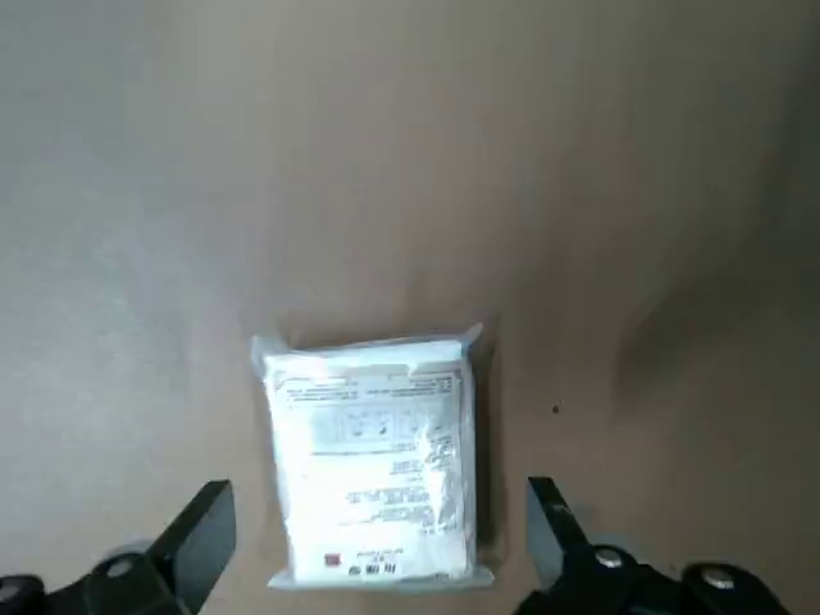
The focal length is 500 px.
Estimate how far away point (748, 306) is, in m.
0.189
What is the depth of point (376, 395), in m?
0.176
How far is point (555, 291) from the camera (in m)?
0.189
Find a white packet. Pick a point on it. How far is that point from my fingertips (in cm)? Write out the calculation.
Where the fingertips would meet: pixel (384, 483), depth ≈ 15.6 cm
White packet: pixel (374, 422), depth ≈ 17.7 cm
Forward = object depth - fingertip depth = 17.7 - 15.6 = 2.1 cm
Right of the fingertips ≈ -0.5 cm
Down from the fingertips ≈ -1.4 cm
Distance = √(forward² + right² + down²) = √(2.1² + (-0.5)² + (-1.4)²) = 2.6 cm
